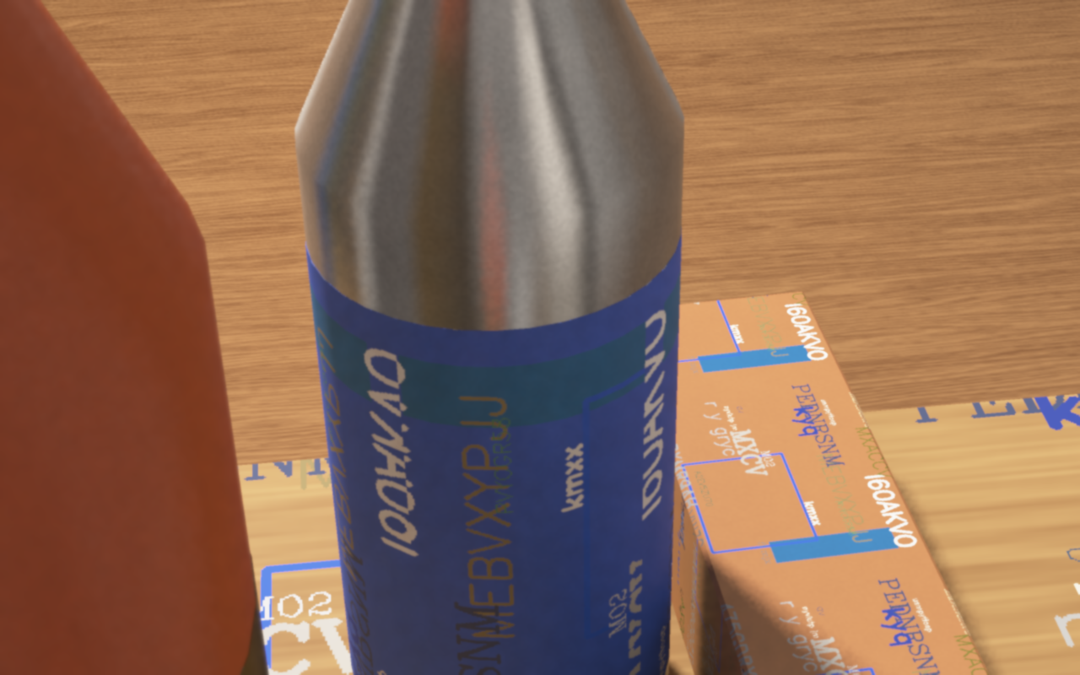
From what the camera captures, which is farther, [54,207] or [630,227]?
[630,227]

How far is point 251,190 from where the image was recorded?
1.918 m

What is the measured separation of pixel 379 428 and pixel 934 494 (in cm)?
16.4

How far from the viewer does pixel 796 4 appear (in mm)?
2242

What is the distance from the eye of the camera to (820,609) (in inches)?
13.24

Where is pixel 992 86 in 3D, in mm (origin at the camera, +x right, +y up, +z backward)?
(497, 275, -2067)

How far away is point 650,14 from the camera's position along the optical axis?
222.7cm

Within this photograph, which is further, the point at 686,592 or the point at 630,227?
the point at 686,592

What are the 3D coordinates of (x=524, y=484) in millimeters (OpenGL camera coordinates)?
(-2, -23, -298)

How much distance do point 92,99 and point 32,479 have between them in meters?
0.032

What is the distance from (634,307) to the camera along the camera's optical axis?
28.9 cm

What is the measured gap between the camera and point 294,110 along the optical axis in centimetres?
205.2

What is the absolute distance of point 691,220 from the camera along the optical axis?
1.855 metres

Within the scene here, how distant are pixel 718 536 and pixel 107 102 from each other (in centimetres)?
21.9

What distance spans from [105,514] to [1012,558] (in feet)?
0.962

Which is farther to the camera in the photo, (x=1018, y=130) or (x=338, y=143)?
(x=1018, y=130)

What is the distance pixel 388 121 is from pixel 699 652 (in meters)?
0.140

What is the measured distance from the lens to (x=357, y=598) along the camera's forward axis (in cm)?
33.2

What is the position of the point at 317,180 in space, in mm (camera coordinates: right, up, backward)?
(-33, 23, -281)

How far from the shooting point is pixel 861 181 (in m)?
1.909

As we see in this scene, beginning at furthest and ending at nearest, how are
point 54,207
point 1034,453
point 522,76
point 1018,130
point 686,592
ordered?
point 1018,130 → point 1034,453 → point 686,592 → point 522,76 → point 54,207

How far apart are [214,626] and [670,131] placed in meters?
0.145

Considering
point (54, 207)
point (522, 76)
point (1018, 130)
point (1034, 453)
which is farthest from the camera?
point (1018, 130)
